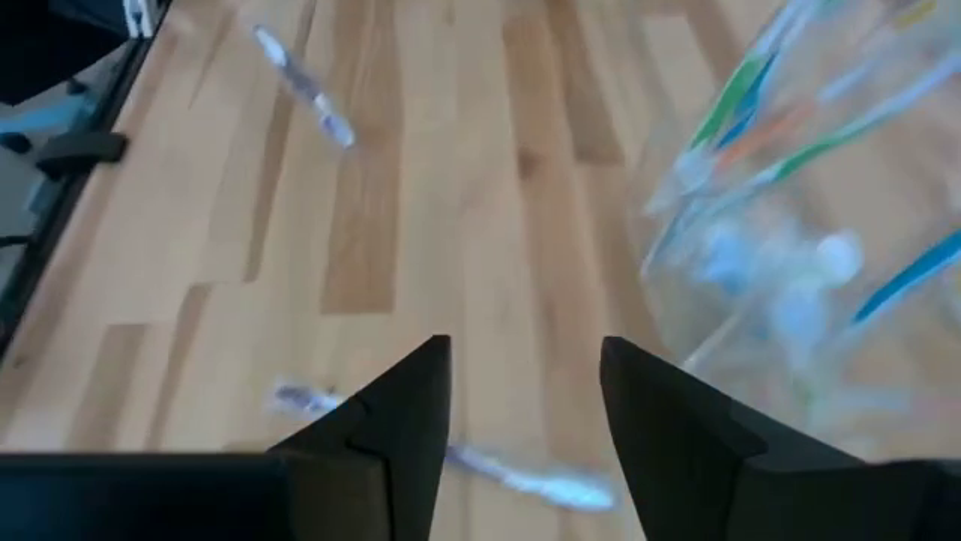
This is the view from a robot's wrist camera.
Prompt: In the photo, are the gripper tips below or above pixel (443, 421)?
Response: above

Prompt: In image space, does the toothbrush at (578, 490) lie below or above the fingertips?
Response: below

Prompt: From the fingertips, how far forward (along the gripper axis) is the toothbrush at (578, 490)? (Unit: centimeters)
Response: 10.0 cm

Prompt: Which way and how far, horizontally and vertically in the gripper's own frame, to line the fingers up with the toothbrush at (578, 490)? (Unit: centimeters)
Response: right: 4.0 cm, down: 13.9 cm

